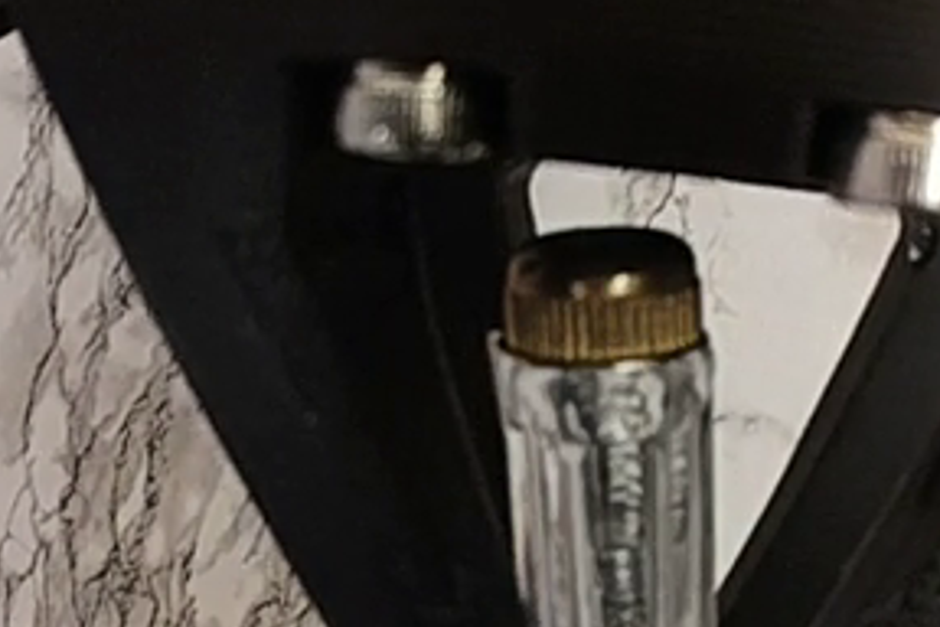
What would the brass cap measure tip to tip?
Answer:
1.3 centimeters
